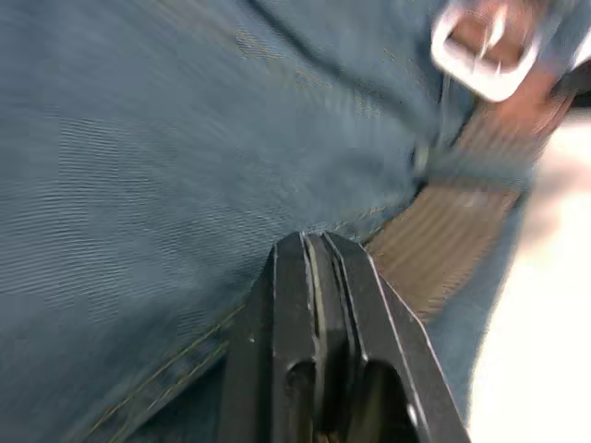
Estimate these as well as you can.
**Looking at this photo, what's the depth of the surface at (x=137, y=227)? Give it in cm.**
8.9 cm

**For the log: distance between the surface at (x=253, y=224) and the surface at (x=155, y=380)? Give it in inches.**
1.8 in

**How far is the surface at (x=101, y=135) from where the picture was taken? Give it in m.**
0.097 m

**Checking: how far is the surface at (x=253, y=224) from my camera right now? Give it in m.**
0.100 m

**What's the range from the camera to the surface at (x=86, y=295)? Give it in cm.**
8.1 cm

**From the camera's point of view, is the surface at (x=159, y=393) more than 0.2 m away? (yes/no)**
no

